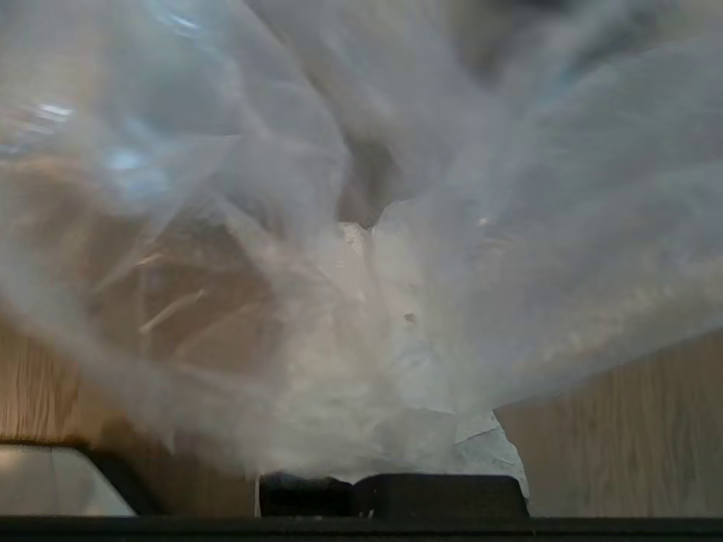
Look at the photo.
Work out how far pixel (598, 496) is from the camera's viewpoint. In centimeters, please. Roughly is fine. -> 66 centimeters
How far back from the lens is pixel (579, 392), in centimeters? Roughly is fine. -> 69 centimeters
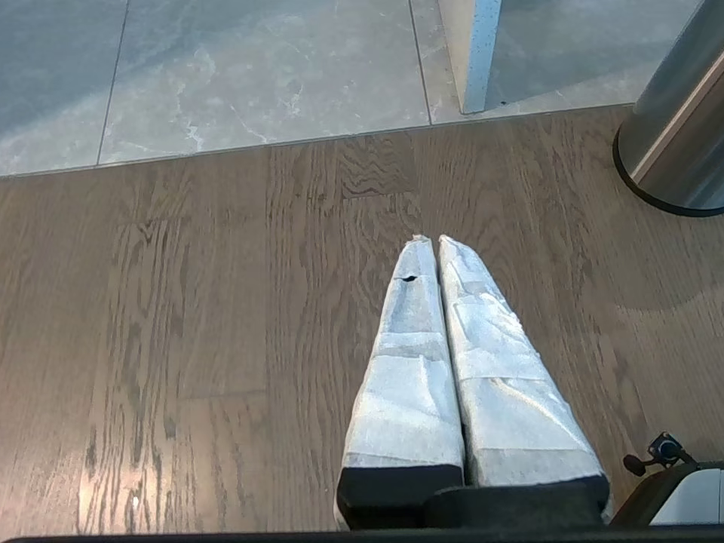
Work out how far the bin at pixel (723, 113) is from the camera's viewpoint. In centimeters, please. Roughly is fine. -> 59 centimeters
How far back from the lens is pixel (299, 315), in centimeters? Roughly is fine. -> 75 centimeters
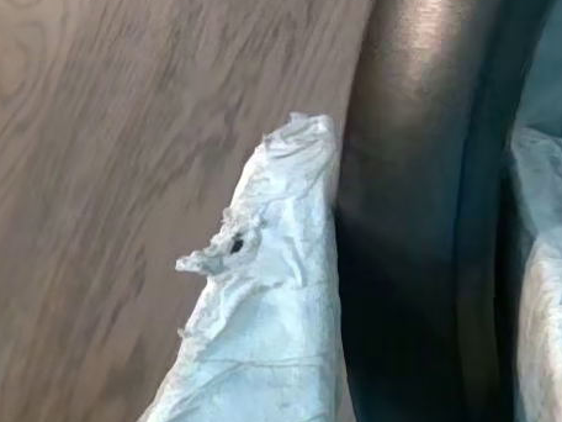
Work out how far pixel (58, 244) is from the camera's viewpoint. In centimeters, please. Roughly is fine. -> 52 centimeters
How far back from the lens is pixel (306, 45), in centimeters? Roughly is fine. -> 45 centimeters
